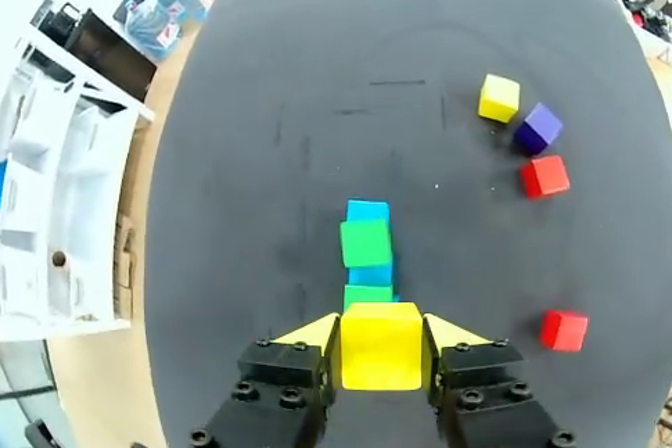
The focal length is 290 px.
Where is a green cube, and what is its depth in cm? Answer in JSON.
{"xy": [365, 239], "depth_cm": 19.0}
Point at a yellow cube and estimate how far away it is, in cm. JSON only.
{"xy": [500, 93], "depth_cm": 22.9}
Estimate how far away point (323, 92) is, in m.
0.28
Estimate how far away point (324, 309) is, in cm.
24.0
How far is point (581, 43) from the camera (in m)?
0.27
